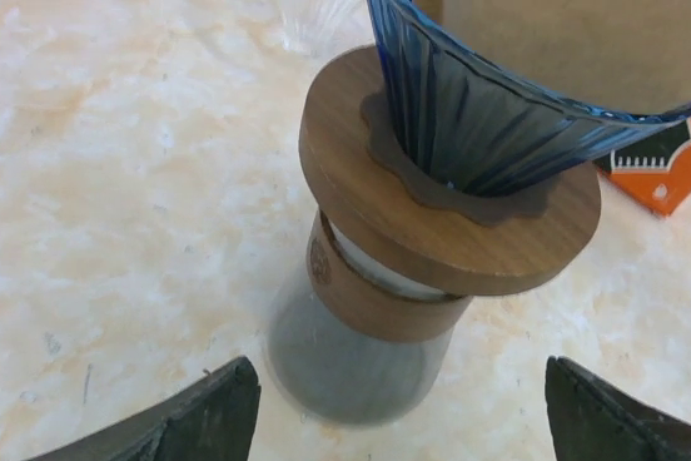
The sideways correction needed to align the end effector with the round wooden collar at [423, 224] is 0.6 centimeters right.
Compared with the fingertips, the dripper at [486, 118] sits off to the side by 1.9 centimeters right.
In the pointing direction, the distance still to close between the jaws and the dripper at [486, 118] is 2.7 centimeters.
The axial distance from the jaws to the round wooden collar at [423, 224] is 2.9 centimeters.
